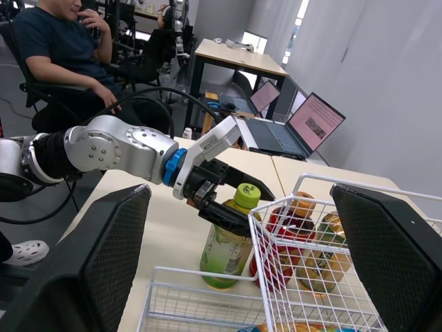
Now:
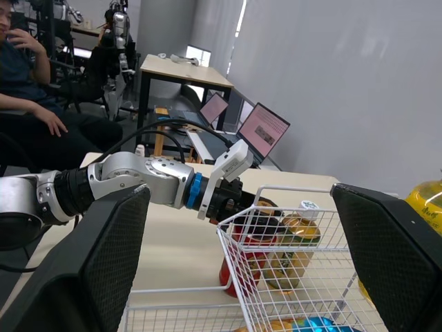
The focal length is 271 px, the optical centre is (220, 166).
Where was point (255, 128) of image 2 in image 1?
[306, 119]
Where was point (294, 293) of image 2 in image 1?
[328, 298]
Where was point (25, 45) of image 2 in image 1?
[93, 25]
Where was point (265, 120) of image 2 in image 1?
[318, 112]
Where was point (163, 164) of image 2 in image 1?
moved
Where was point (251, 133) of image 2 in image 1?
[301, 125]
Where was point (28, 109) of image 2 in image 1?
[89, 85]
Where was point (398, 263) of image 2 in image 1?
on the gripper
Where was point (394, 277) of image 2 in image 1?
on the gripper
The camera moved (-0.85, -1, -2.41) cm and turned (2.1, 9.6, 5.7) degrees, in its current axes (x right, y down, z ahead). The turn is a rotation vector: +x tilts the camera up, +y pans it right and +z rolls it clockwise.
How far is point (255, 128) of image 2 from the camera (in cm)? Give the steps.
Match in image 1: (306, 119)
Lens distortion: small
With the camera's turn undone = (306, 119) rotated by (-2.1, -9.6, -5.7) degrees = (254, 125)
Shift in y = 125 - 128 = -3 px, too small to triangulate
Depth ≈ 122.2 cm
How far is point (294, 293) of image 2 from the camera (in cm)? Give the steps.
Match in image 1: (328, 298)
Lens distortion: small
With the camera's turn undone = (328, 298) rotated by (-2.1, -9.6, -5.7) degrees = (292, 294)
Shift in x = 292 - 294 = -2 px, too small to triangulate
Depth ≈ 42.4 cm
